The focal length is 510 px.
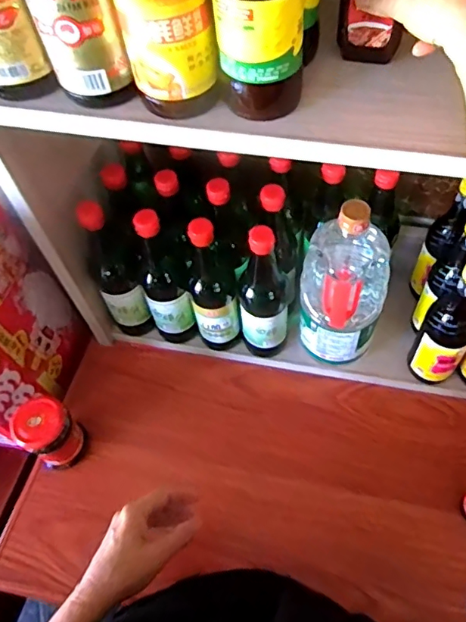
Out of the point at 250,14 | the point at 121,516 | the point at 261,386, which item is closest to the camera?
the point at 250,14

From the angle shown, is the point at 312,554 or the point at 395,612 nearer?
the point at 395,612

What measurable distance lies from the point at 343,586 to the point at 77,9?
0.68 meters

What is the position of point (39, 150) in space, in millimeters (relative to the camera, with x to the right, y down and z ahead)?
(-205, -172, 546)

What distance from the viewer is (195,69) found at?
38.0 cm

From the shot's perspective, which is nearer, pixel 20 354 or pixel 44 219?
pixel 44 219

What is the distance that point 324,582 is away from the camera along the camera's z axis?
658mm

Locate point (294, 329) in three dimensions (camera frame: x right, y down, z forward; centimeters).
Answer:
(9.7, 2.8, 79.0)

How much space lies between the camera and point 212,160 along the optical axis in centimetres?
69.2

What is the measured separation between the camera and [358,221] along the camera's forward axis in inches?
21.14

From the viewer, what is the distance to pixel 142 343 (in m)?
0.85

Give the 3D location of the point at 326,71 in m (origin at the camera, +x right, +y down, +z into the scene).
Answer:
(0.088, -0.224, 0.455)

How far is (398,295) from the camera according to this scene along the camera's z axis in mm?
781

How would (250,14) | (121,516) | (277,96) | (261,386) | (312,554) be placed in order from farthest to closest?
(261,386) → (312,554) → (121,516) → (277,96) → (250,14)

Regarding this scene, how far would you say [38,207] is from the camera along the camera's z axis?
589mm

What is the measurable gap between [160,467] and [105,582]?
24.6 cm

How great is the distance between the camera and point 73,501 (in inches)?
29.04

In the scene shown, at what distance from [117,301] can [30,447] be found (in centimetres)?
21.6

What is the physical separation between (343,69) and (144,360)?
0.54m

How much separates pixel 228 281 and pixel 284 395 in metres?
0.21

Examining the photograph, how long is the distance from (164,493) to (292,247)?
350 mm

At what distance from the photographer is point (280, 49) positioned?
1.173ft

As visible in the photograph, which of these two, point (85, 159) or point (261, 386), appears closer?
point (85, 159)
